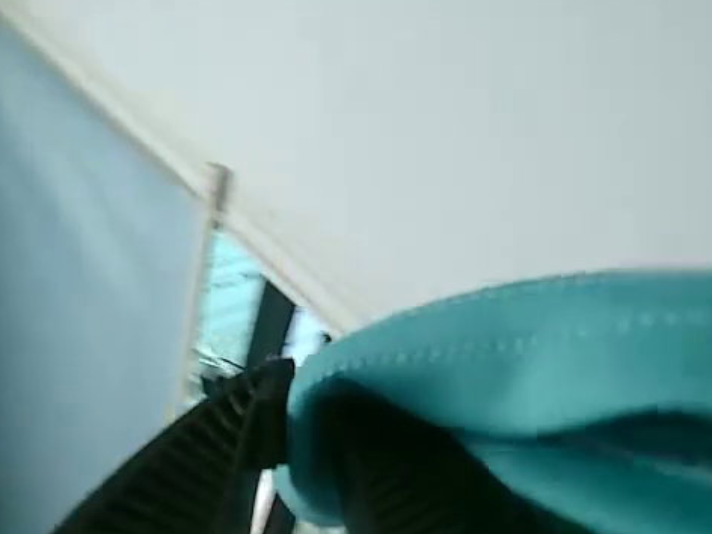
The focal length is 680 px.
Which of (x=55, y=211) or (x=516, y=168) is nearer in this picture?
(x=516, y=168)

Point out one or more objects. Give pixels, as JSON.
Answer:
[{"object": "teal fabric", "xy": [570, 379]}]

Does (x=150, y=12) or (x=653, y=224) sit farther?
(x=150, y=12)

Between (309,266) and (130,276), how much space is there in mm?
393

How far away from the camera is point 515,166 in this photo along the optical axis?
57.3 cm

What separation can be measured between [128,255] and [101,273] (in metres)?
0.10

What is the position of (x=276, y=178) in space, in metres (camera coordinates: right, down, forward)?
(-0.090, -0.100, 0.765)

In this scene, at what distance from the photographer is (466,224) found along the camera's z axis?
620 mm

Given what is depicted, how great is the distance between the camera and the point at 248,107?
76.6 centimetres

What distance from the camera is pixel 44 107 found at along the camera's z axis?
3.418 ft

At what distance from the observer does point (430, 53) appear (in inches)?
23.50

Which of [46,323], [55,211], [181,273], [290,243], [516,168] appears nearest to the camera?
[516,168]

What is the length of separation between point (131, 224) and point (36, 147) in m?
0.25

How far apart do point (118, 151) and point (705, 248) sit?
0.76 meters

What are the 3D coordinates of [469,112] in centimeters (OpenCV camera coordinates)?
(9.8, -13.4, 58.8)

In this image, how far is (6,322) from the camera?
1377mm

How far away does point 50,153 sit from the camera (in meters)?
1.07

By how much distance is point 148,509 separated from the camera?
3.56 inches
